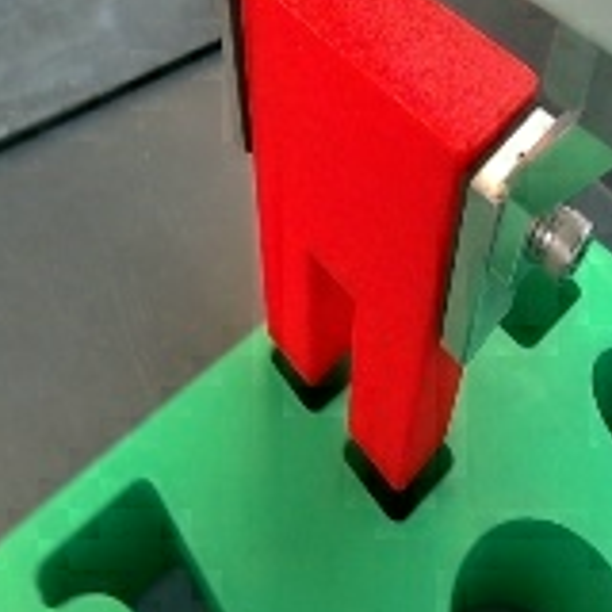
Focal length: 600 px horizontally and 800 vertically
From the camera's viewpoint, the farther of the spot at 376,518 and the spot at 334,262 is the spot at 376,518.
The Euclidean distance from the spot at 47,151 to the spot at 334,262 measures 268 mm.
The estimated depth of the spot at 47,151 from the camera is 357 mm.
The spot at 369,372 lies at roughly 160 mm from the camera.
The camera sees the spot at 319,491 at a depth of 183 mm.
